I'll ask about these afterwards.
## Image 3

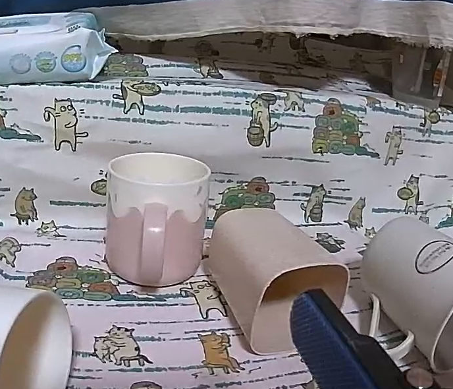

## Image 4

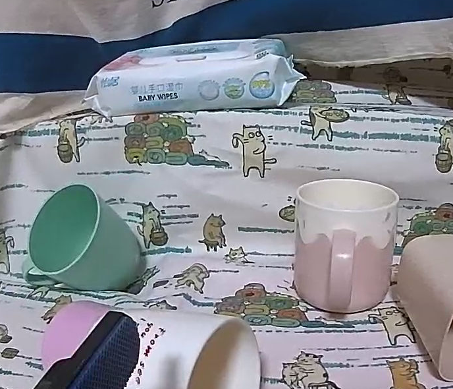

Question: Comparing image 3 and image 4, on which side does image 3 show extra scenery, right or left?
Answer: right

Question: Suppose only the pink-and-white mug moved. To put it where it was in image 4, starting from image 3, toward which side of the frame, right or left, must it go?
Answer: right

